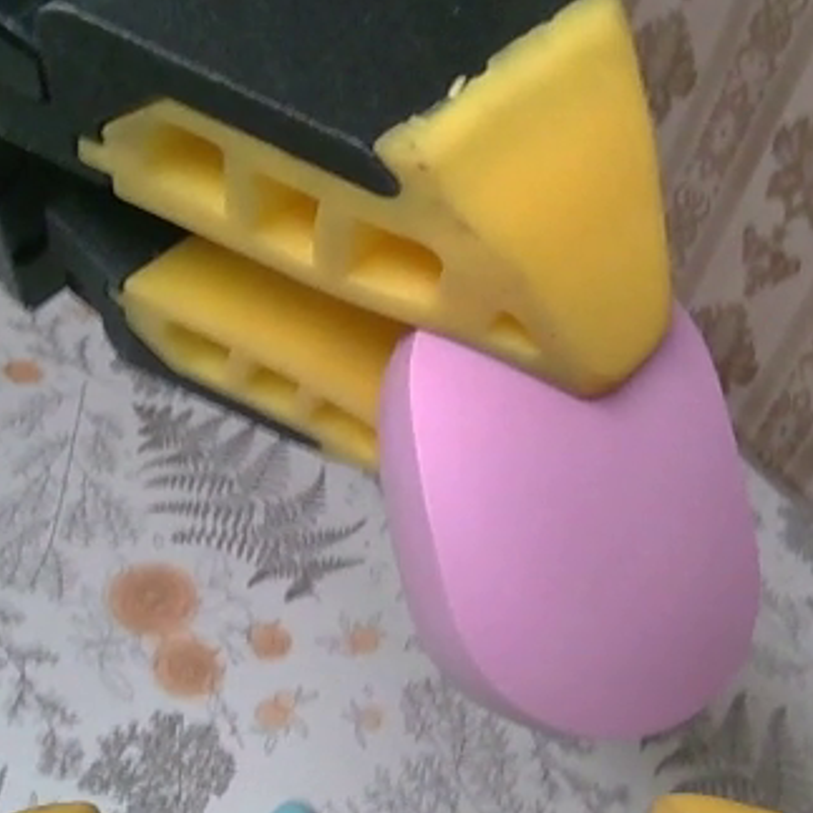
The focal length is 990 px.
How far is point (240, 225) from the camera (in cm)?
10.8
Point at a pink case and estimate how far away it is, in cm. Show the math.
Pixel: (575, 542)
Opposite edges: (396, 548), (751, 513)
Span in pixels = √((751 − 396)² + (548 − 513)²) = 357 px
True span ≈ 4.2 cm
Distance from the camera = focal length × true span ÷ span in pixels = 990 × 4.2 ÷ 357 = 11.6 cm
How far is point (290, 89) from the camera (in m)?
0.09
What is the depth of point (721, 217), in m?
0.65
